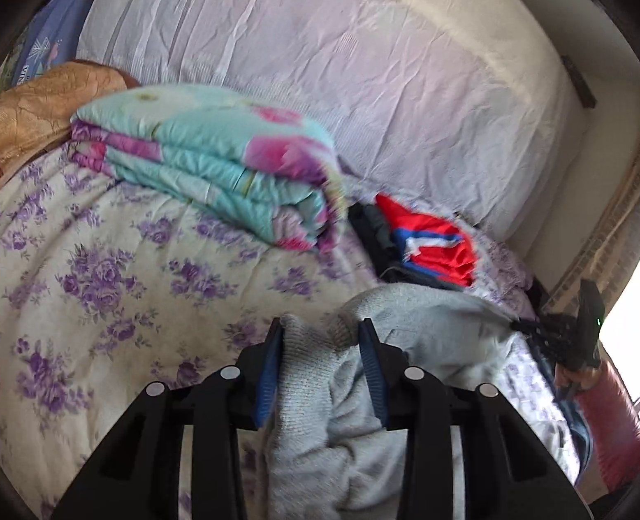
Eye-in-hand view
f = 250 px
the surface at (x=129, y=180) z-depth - 9.4 inches.
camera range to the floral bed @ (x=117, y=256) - 6.5 inches.
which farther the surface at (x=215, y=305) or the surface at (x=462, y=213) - The surface at (x=462, y=213).
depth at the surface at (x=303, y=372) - 4.3 inches.
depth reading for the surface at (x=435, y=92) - 22.1 inches.
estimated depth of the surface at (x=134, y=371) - 4.6 inches.
